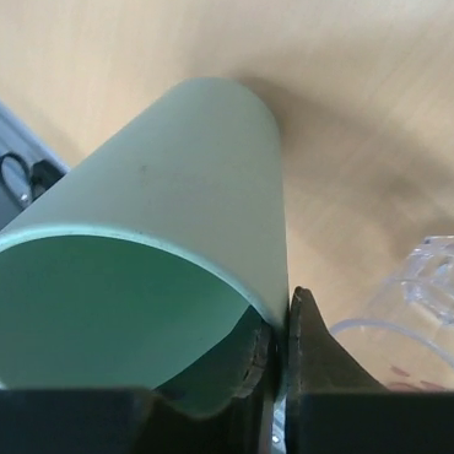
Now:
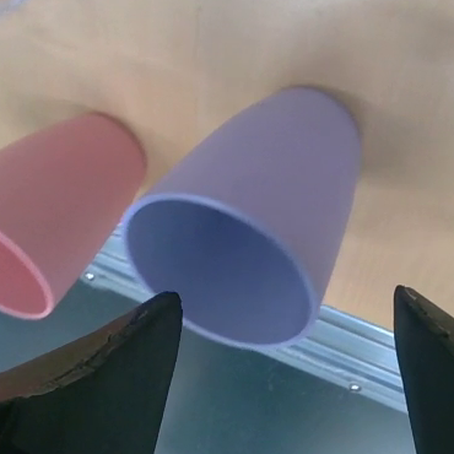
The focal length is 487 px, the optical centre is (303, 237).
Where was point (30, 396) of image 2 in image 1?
on the gripper
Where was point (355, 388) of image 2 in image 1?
out of view
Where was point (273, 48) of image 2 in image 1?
out of view
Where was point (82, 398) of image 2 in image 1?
on the gripper
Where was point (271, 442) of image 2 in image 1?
out of view
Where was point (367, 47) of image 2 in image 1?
out of view
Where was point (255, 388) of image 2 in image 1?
out of view
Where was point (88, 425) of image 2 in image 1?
on the gripper
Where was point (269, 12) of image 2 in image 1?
out of view
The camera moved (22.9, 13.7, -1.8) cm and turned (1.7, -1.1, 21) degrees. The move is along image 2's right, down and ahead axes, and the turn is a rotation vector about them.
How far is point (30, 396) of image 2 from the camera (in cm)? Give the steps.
Match in image 1: it moves with the camera, so can't triangulate
Depth by eye ~ 7.1 cm
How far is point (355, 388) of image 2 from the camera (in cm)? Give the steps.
Match in image 1: out of view, so can't triangulate
Depth by eye ~ 38.5 cm
